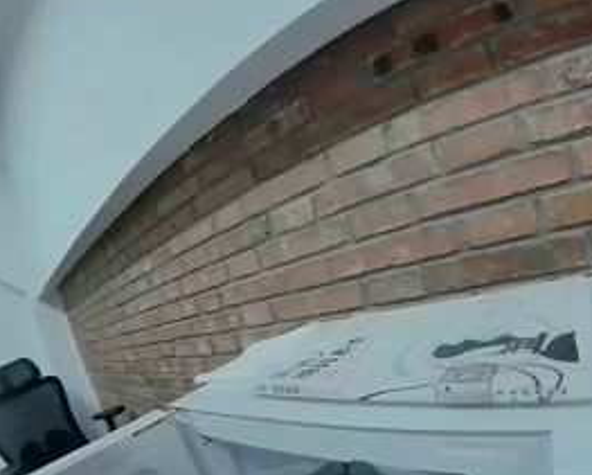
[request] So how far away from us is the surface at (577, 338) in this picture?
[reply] Approx. 14.1 cm.
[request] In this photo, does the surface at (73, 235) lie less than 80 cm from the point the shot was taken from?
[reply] No.
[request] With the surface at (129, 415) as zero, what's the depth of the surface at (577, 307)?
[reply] Approx. -146.2 cm.
